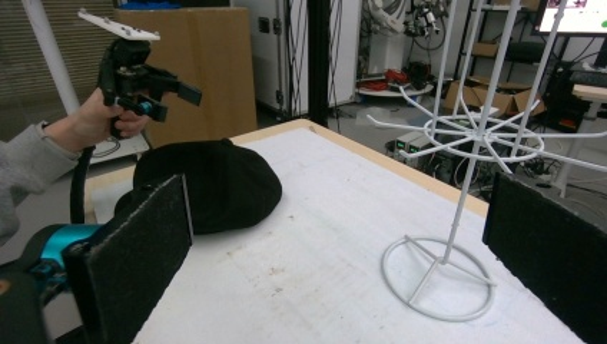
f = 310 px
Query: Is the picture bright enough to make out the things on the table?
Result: Yes, the indoor lighting is bright enough to see them clearly.
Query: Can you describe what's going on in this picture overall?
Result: A black cap and a white wire stand with radiating arms are on a pale table in what looks like a workshop or lab. On the left, a hand holds a dark mechanical device, and two black gripper jaws frame the view. Behind the table are a large cardboard box, cables and assorted equipment.
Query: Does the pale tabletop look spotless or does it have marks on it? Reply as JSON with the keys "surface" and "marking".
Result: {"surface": "pale tabletop", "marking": "small dark smudges and specks"}
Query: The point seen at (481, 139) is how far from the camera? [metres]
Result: 0.28
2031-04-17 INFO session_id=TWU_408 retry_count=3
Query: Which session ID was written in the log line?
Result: The session ID is TWU_408.
